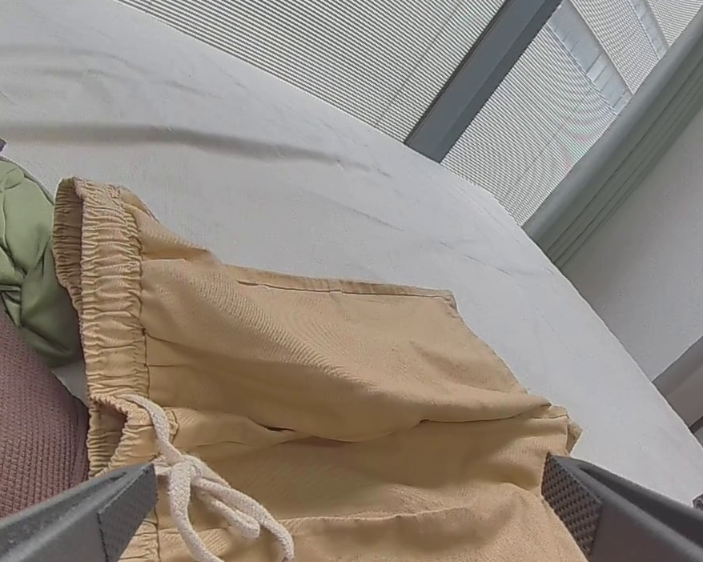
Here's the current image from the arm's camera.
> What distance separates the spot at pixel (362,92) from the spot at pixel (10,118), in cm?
approx. 119.6 cm
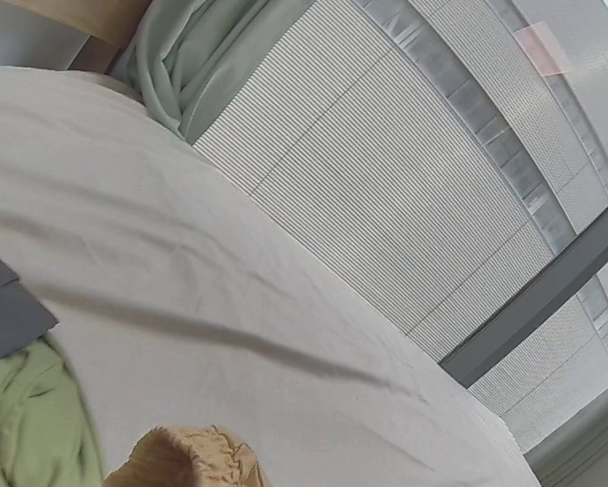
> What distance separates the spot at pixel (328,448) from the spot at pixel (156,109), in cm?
approx. 89.3 cm
